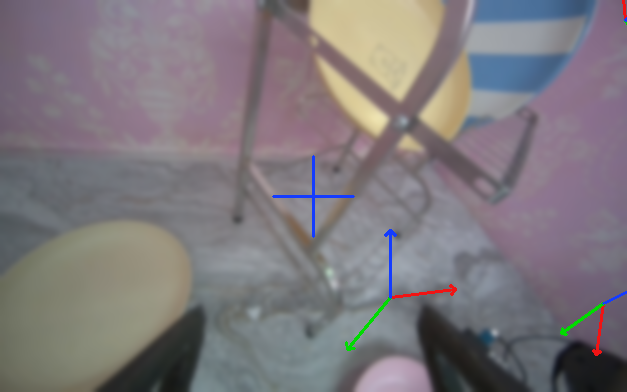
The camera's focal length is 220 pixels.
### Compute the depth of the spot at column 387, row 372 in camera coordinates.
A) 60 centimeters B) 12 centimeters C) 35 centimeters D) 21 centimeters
C

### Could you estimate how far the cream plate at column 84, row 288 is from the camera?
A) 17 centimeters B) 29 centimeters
B

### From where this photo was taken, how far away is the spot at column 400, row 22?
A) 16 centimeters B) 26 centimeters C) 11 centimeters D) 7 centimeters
B

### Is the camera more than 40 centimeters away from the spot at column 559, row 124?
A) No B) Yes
B

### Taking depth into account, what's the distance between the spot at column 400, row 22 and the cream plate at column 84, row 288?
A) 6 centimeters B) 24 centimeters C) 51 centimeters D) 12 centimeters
C

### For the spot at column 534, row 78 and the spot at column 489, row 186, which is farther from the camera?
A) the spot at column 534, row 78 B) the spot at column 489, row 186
A

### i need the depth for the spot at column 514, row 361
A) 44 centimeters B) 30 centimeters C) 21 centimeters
A

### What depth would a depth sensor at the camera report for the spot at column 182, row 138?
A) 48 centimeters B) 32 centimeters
A

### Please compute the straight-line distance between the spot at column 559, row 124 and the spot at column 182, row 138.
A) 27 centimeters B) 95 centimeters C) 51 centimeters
B

